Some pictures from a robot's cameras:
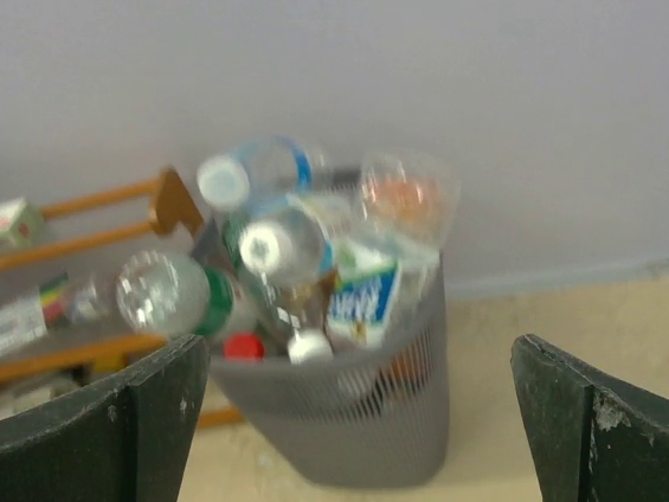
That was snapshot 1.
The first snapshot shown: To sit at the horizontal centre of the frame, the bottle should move right.
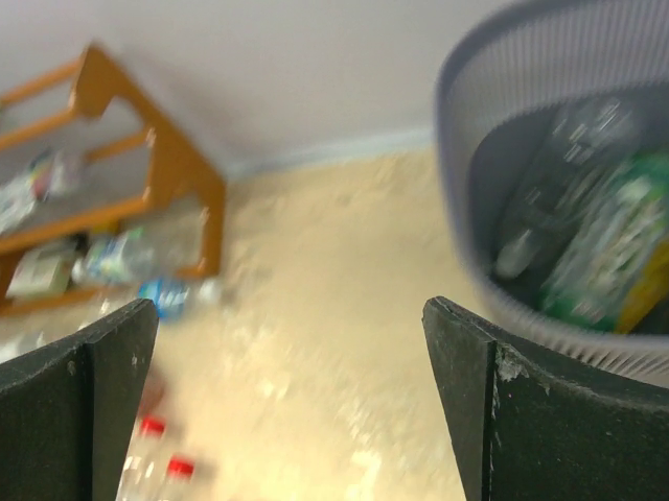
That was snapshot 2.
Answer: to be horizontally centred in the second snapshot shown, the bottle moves left.
